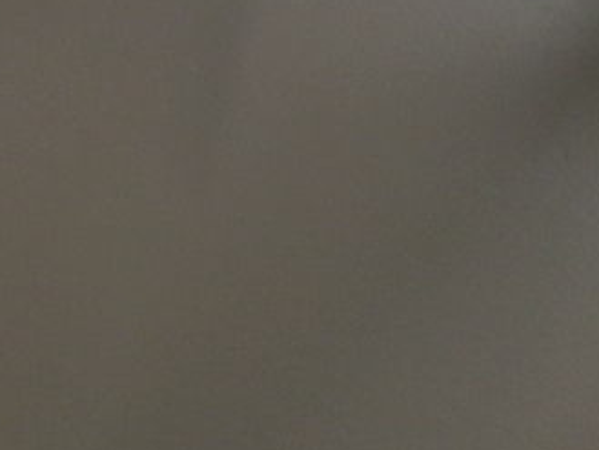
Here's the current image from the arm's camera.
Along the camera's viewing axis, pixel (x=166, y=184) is 0.307 meters out.
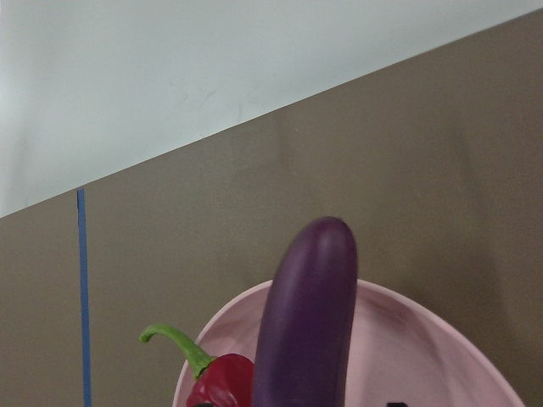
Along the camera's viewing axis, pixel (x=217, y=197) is 0.281 meters out.
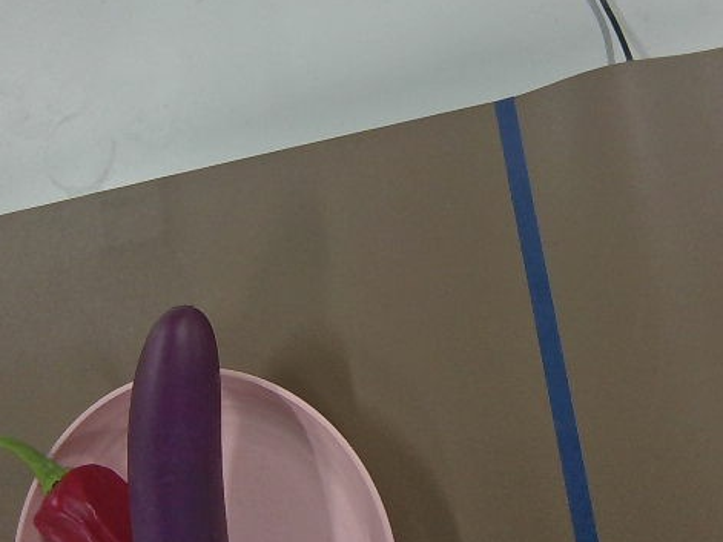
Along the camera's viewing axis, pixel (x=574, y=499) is 0.321 meters out.
